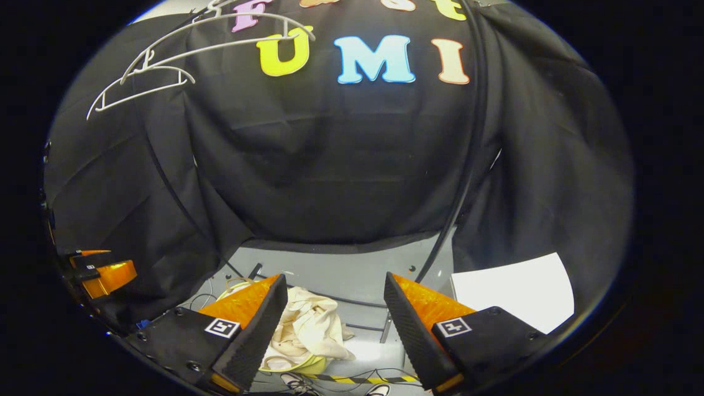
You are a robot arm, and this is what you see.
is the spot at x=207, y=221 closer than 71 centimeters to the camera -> no
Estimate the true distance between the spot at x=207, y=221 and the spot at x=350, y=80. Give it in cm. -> 112.4 centimeters
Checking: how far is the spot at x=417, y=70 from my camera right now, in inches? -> 26.4 inches
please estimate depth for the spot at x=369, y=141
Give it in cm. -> 86.8 centimeters
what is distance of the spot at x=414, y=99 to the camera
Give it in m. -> 0.758 meters
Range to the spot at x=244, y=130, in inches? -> 31.2 inches
